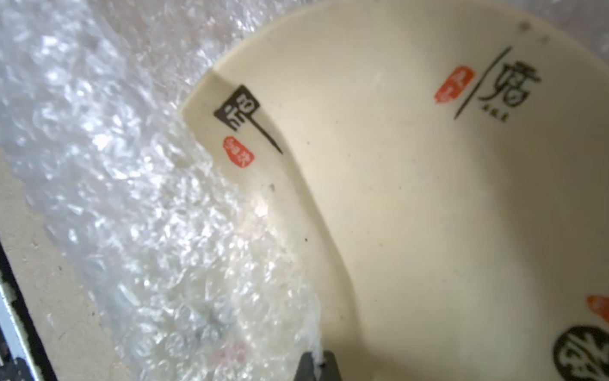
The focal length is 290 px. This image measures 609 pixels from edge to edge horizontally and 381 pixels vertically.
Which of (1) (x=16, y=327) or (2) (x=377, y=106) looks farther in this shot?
(1) (x=16, y=327)

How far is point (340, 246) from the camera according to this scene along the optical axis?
0.324 ft

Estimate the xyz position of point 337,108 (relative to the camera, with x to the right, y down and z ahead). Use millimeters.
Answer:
(11, -24, 94)

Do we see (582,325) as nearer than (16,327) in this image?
Yes

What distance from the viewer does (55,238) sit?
130 millimetres

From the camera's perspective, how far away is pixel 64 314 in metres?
0.130

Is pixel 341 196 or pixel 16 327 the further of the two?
pixel 16 327

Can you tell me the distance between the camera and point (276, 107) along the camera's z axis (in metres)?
0.096

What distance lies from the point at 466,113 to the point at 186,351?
4.82 inches

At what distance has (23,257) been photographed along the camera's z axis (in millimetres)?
134

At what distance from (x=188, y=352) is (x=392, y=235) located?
85 millimetres

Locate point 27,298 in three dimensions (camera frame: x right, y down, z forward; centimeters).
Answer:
(-12.7, 4.6, 13.4)

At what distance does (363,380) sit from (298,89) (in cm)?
9.4

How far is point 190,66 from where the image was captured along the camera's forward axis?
11.1cm

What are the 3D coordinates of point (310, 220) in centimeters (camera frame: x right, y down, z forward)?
(0.2, 1.0, 10.1)

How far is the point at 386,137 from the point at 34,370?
0.599ft

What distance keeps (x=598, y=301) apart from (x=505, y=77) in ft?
0.209

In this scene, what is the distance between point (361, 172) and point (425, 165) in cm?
2.0

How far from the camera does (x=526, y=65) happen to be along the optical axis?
0.078m

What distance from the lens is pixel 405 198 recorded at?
0.307ft

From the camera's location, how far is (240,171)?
0.329 feet
